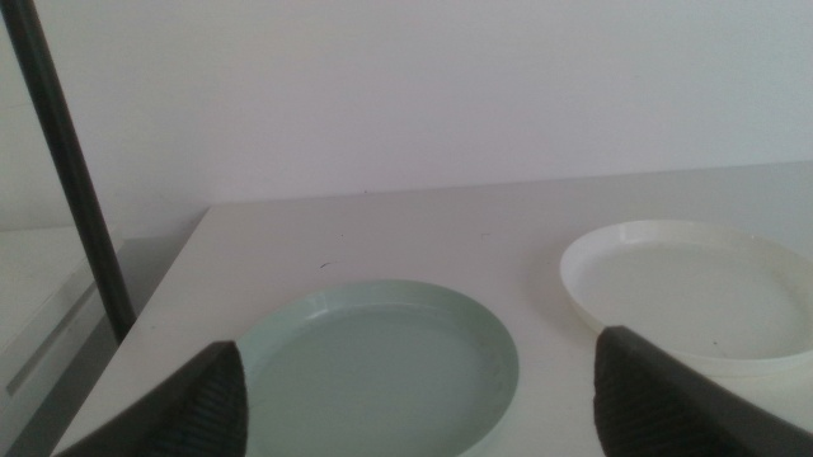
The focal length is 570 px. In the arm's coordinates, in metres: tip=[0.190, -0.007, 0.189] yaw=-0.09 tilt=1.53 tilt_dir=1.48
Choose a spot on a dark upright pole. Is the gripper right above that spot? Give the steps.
Dark upright pole: pixel (70, 172)
Going straight down, the gripper lands: below the picture
Error right in the picture ~ -0.234 m
Error up in the picture ~ 0.281 m
Picture right, in the arm's axes = (cos(yaw), sin(yaw)) = (cos(-0.09), sin(-0.09)) = (0.996, -0.090)
Picture up, in the arm's axes = (-sin(yaw), cos(yaw)) = (0.090, 0.996)
Move = error right * picture right + error up * picture up = -0.234 * (0.996, -0.090) + 0.281 * (0.090, 0.996) = (-0.208, 0.301) m
Target = tip + move = (0.190, -0.007) + (-0.208, 0.301) = (-0.018, 0.294) m
Distance to move = sqrt((-0.208)**2 + 0.301**2) = 0.366 m
Lined up (within 0.02 m)? 0.366 >= 0.02, so no
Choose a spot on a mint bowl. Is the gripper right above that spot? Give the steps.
Mint bowl: pixel (380, 368)
Going straight down, the gripper lands: below the picture
Error right in the picture ~ -0.029 m
Error up in the picture ~ 0.213 m
Picture right, in the arm's axes = (cos(yaw), sin(yaw)) = (cos(-0.09), sin(-0.09)) = (0.996, -0.090)
Picture up, in the arm's axes = (-sin(yaw), cos(yaw)) = (0.090, 0.996)
Move = error right * picture right + error up * picture up = -0.029 * (0.996, -0.090) + 0.213 * (0.090, 0.996) = (-0.010, 0.215) m
Target = tip + move = (0.190, -0.007) + (-0.010, 0.215) = (0.180, 0.208) m
Distance to move = sqrt((-0.010)**2 + 0.215**2) = 0.215 m
Lined up (within 0.02 m)? 0.215 >= 0.02, so no
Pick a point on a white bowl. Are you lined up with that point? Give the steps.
White bowl: pixel (692, 292)
Going straight down, the gripper lands: below the picture
Error right in the picture ~ 0.208 m
Error up in the picture ~ 0.282 m
Picture right, in the arm's axes = (cos(yaw), sin(yaw)) = (cos(-0.09), sin(-0.09)) = (0.996, -0.090)
Picture up, in the arm's axes = (-sin(yaw), cos(yaw)) = (0.090, 0.996)
Move = error right * picture right + error up * picture up = 0.208 * (0.996, -0.090) + 0.282 * (0.090, 0.996) = (0.233, 0.262) m
Target = tip + move = (0.190, -0.007) + (0.233, 0.262) = (0.423, 0.255) m
Distance to move = sqrt(0.233**2 + 0.262**2) = 0.351 m
Lined up (within 0.02 m)? 0.351 >= 0.02, so no
